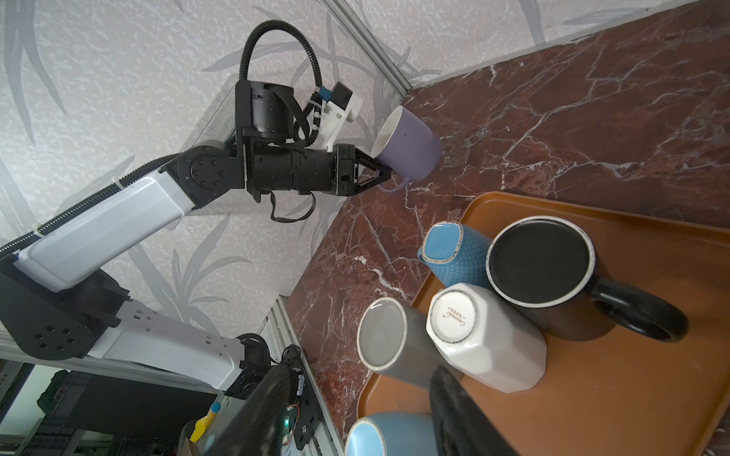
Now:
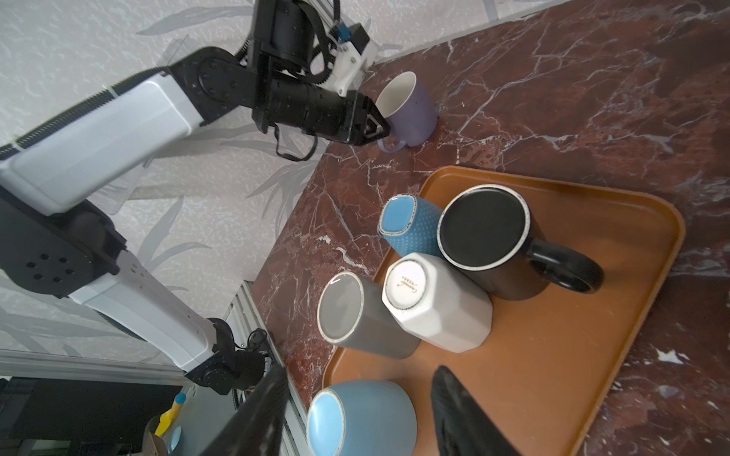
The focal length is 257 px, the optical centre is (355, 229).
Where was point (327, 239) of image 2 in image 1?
[363, 260]
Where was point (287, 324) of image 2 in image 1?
[321, 343]
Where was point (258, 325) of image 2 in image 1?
[292, 341]
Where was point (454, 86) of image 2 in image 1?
[498, 110]
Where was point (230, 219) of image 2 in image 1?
[270, 236]
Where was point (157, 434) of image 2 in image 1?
[192, 440]
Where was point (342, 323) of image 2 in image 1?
[383, 351]
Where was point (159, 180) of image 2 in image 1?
hidden
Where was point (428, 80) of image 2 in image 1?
[469, 104]
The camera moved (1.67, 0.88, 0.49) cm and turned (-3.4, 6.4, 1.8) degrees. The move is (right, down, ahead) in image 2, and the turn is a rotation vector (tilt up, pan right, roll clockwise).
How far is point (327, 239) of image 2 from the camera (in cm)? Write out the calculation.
Match in image 1: (363, 260)
Lens distortion: small
Without the rotation = (363, 260) rotated by (3.4, -6.4, -1.8) degrees = (335, 245)
Parallax in x = 335 - 327 = 8 px, too small to triangulate
Depth ≈ 56.4 cm
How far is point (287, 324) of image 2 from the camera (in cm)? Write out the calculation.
Match in image 1: (321, 343)
Lens distortion: small, but non-square pixels can throw off triangulation
Depth ≈ 54.3 cm
